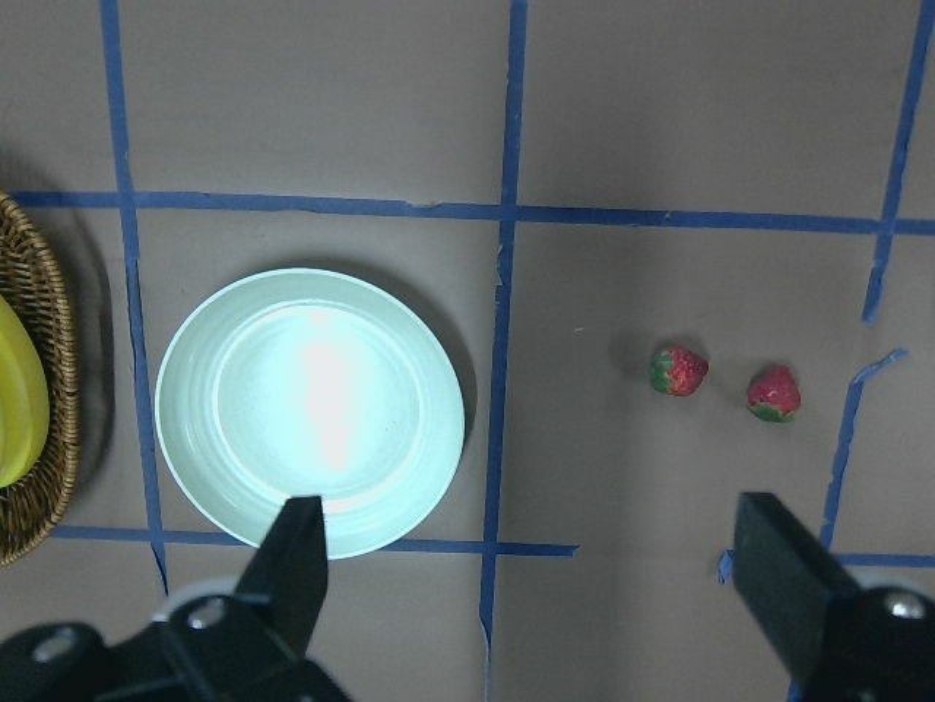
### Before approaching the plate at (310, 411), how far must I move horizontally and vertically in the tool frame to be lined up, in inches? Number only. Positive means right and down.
(-5.1, 2.5)

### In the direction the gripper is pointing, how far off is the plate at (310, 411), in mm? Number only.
286

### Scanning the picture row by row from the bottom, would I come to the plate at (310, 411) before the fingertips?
no

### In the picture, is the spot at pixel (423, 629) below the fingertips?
yes

